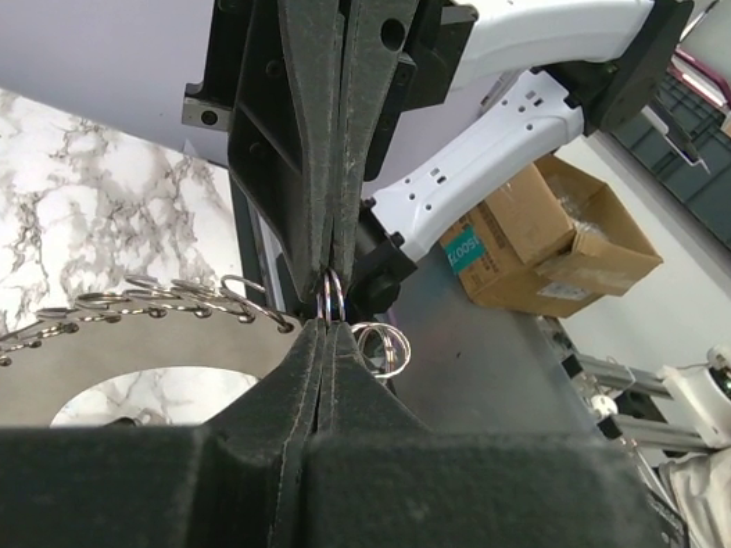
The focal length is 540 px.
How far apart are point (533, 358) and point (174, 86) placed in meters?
0.63

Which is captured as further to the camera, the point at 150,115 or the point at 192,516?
the point at 150,115

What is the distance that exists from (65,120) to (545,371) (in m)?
0.72

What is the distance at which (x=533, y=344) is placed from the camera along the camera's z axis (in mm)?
862

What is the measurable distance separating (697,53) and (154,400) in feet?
10.11

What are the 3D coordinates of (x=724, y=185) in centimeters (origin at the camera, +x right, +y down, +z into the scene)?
(145.3, -35.9, 220.6)

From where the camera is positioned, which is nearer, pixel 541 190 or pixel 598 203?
pixel 541 190

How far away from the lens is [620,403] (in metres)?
0.93

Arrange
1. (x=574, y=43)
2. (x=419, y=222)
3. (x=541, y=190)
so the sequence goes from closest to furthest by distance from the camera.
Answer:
(x=574, y=43)
(x=419, y=222)
(x=541, y=190)

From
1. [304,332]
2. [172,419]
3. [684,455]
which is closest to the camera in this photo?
[304,332]

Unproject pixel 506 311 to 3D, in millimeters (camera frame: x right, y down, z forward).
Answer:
(229, 60, 887)

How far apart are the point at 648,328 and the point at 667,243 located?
37.3 centimetres

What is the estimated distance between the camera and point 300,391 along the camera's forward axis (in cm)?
9.5

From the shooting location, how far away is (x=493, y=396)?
695mm

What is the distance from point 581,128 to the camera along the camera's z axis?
0.47 metres

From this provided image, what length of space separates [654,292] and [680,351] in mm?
273

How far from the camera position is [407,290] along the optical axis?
74.8 centimetres

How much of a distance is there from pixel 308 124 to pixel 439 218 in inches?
13.72

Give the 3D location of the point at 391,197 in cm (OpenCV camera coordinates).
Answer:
(2.4, -7.0, 50.1)

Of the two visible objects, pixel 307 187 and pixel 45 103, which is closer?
pixel 307 187

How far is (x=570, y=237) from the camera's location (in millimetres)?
728

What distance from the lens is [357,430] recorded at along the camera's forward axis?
7.8cm

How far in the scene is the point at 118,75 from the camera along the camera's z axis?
2.058 feet
